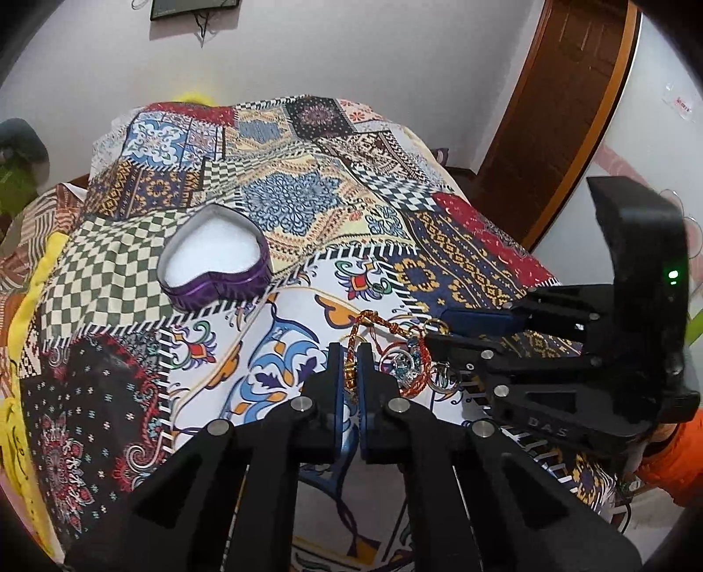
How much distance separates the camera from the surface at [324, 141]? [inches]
Maybe 21.4 in.
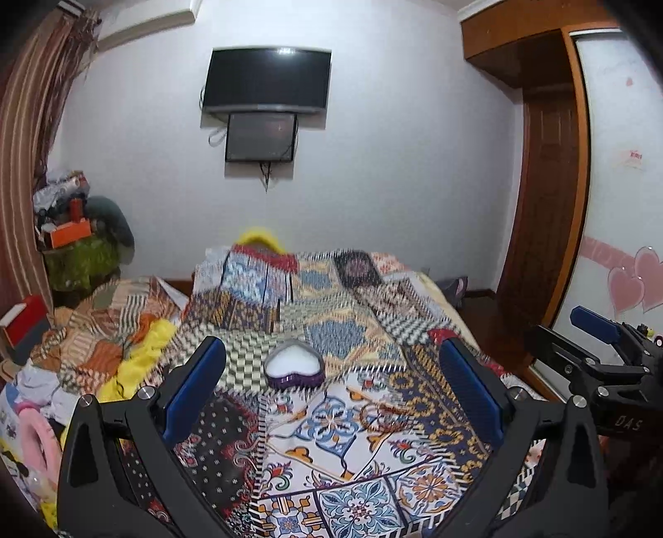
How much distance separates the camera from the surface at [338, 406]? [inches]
Maybe 12.1 in.
